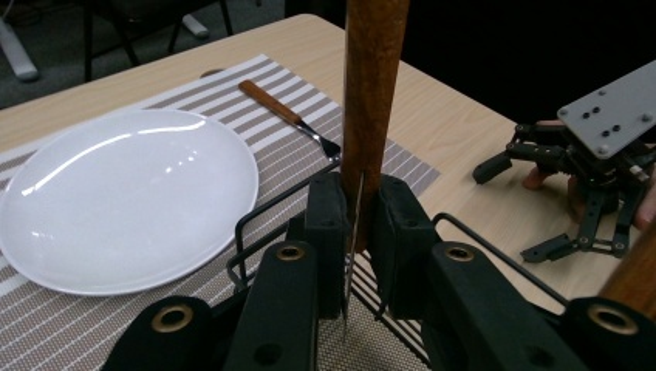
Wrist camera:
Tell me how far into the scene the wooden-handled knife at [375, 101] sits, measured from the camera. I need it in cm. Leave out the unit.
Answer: 8
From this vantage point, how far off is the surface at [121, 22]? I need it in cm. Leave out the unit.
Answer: 97
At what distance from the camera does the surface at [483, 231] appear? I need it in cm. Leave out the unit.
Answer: 32
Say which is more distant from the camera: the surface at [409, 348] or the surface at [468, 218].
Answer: surface at [468, 218]
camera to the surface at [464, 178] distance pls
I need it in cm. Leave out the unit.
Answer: 37
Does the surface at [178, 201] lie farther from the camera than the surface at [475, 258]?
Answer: Yes
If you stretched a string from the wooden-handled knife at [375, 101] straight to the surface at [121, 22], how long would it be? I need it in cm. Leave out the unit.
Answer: 118
